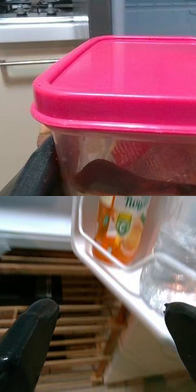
Q: Given 6 inches, is the spot at <164, 165> nearer the camera than that?
A: Yes.
Q: Seen from the camera, which is farther off, the pink-lidded container at <160, 152> or the spot at <39, 14>?
A: spot at <39, 14>
Q: Any idea how far the pink-lidded container at <160, 152> is from the spot at <154, 142>, in inches?
A: 0.2
Q: Camera distance of the spot at <154, 142>, in inches?
A: 2.3
